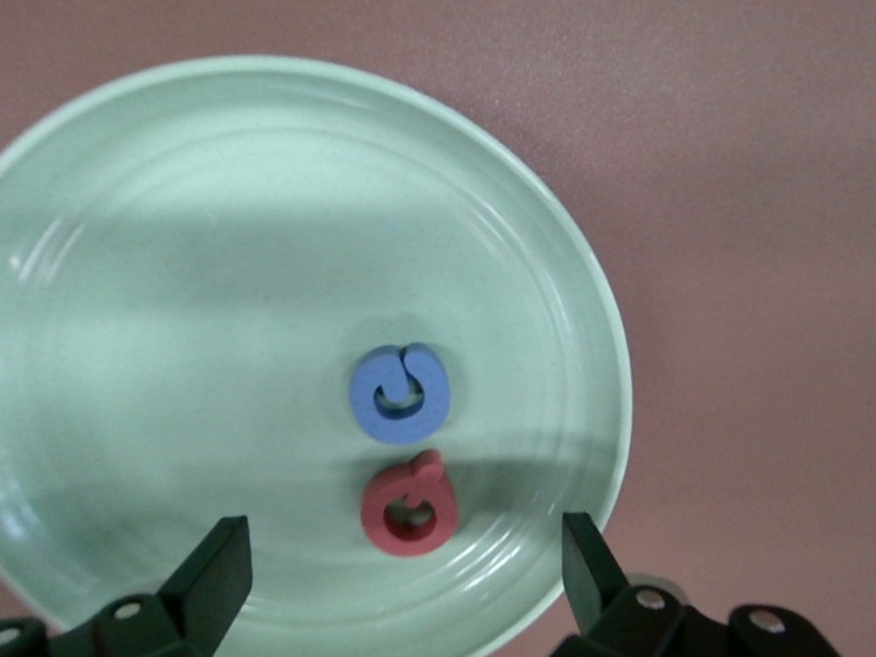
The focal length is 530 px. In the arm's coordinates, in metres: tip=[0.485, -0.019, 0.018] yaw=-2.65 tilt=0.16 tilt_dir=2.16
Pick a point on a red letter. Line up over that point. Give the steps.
Red letter: at (405, 504)
Going straight down, the gripper lands at: (407, 505)
Offset right in the picture ≈ -0.001 m
Offset up in the picture ≈ -0.003 m
Picture right, in the arm's axes = (cos(yaw), sin(yaw)) = (cos(-2.65), sin(-2.65)) = (-0.882, -0.472)
Picture up, in the arm's axes = (-sin(yaw), cos(yaw)) = (0.472, -0.882)
Move = offset right × picture right + offset up × picture up = -0.001 × (-0.882, -0.472) + (-0.003) × (0.472, -0.882) = (-0.001, 0.003) m
Target = tip + move = (0.485, -0.019) + (-0.001, 0.003) = (0.484, -0.016) m
Distance to move = √((-0.001)² + 0.003²) = 0.003 m
Lined up to begin with (within 0.02 m)? 0.003 < 0.02, so yes
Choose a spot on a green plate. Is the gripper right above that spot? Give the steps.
Green plate: at (164, 274)
Going straight down, the gripper lands at: (407, 505)
Offset right in the picture ≈ -0.070 m
Offset up in the picture ≈ 0.076 m
Picture right, in the arm's axes = (cos(yaw), sin(yaw)) = (cos(-2.65), sin(-2.65)) = (-0.882, -0.472)
Picture up, in the arm's axes = (-sin(yaw), cos(yaw)) = (0.472, -0.882)
Move = offset right × picture right + offset up × picture up = -0.070 × (-0.882, -0.472) + 0.076 × (0.472, -0.882) = (0.098, -0.034) m
Target = tip + move = (0.485, -0.019) + (0.098, -0.034) = (0.583, -0.053) m
Distance to move = √(0.098² + (-0.034)²) = 0.104 m
Lined up (within 0.02 m)? 0.104 ≥ 0.02, so no
